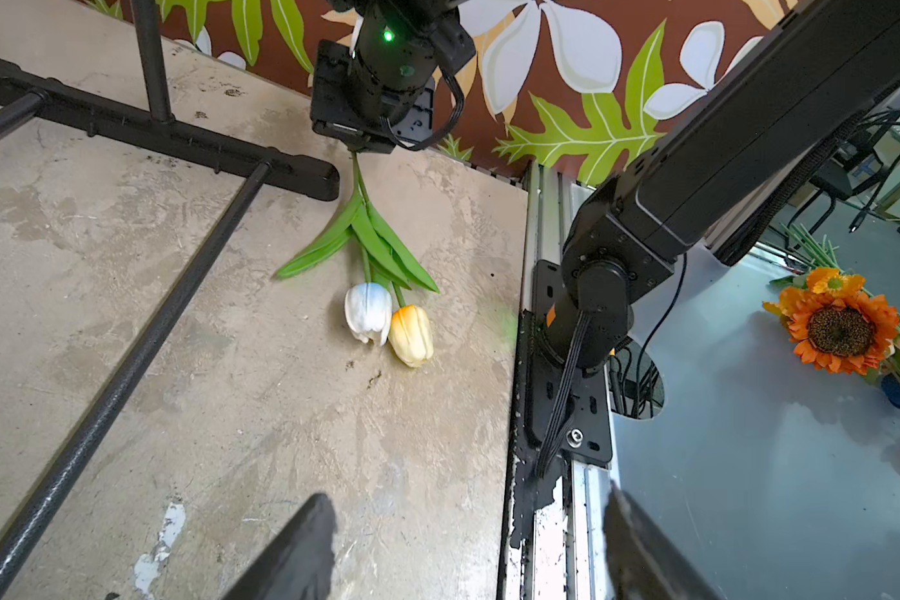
Moving straight along its axis, the tool tip reaches the level of the yellow tulip at column 409, row 327 after 22.3 cm.
To be in line with the yellow tulip at column 409, row 327, the fingertips should slide 5.2 cm left.
